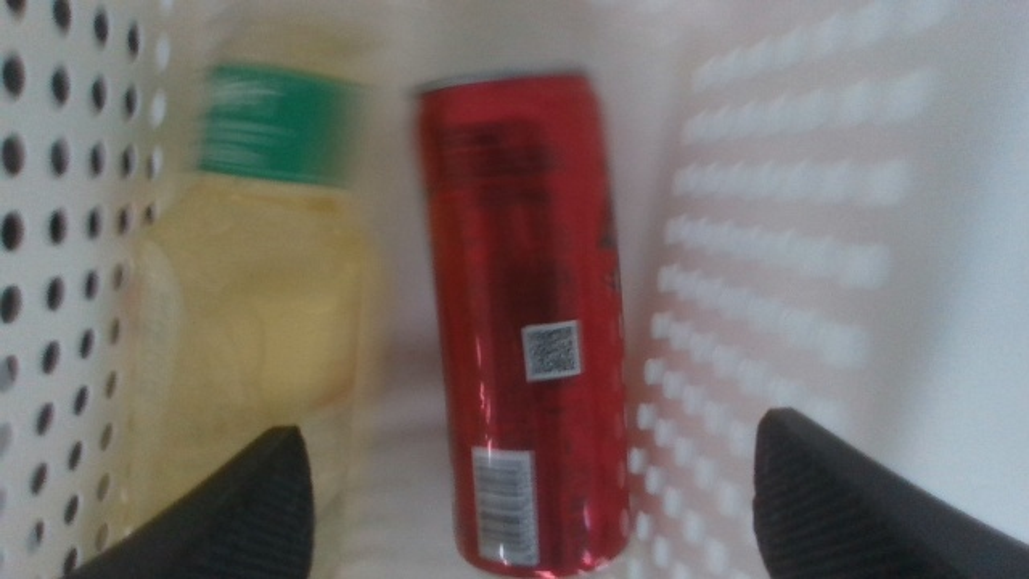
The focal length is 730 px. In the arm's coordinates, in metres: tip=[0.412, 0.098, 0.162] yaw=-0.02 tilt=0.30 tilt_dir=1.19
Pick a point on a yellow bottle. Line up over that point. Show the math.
Yellow bottle: pixel (264, 306)
Where the gripper would land: (505, 389)
Offset right in the picture ≈ -0.058 m
Offset up in the picture ≈ 0.024 m
Picture right, in the arm's axes = (cos(yaw), sin(yaw)) = (cos(-0.02), sin(-0.02)) = (1.000, -0.020)
Picture up, in the arm's axes = (-sin(yaw), cos(yaw)) = (0.020, 1.000)
Move = offset right · picture right + offset up · picture up = -0.058 · (1.000, -0.020) + 0.024 · (0.020, 1.000) = (-0.058, 0.025) m
Target = tip + move = (0.412, 0.098) + (-0.058, 0.025) = (0.354, 0.123) m
Length of the move = √((-0.058)² + 0.025²) = 0.063 m
Lined up before moving (within 0.02 m)? 0.063 ≥ 0.02, so no
